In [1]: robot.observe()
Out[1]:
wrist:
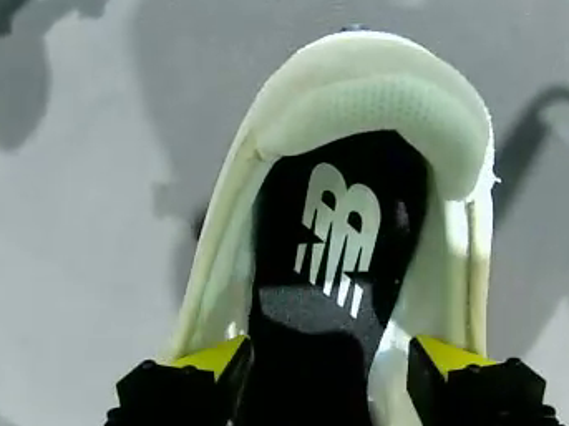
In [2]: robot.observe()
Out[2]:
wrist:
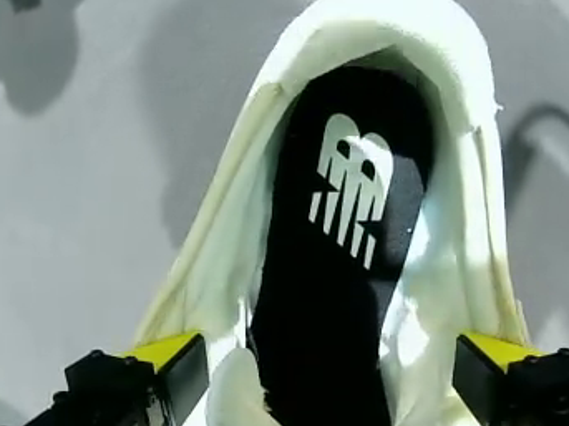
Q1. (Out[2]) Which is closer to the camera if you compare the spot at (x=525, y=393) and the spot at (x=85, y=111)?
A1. the spot at (x=525, y=393)

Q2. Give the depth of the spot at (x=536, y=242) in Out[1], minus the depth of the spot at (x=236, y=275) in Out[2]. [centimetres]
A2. 4.8 cm

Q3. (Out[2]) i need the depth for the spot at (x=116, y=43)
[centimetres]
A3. approximately 18.2 cm

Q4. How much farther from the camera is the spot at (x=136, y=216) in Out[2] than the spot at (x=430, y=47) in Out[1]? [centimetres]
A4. 3.2 cm

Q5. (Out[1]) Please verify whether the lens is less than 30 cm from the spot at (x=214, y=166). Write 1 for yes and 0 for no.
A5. 1

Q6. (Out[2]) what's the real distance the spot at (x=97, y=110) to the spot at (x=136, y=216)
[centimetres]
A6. approximately 7.0 cm

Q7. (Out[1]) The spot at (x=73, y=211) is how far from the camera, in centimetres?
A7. approximately 18.3 cm

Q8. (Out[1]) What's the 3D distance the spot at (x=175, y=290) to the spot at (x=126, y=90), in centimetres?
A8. approximately 11.3 cm

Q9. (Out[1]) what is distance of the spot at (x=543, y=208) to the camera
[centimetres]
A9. approximately 16.7 cm

